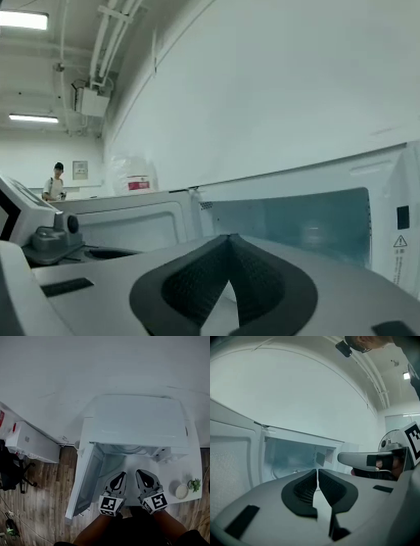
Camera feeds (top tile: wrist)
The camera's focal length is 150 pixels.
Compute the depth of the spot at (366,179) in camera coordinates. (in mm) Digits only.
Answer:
100
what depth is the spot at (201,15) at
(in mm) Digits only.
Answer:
760
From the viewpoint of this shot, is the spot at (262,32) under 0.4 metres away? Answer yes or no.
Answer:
no
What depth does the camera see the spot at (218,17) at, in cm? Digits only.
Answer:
65.1
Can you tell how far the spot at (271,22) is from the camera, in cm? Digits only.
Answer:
43.7
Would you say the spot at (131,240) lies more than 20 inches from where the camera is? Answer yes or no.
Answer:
no
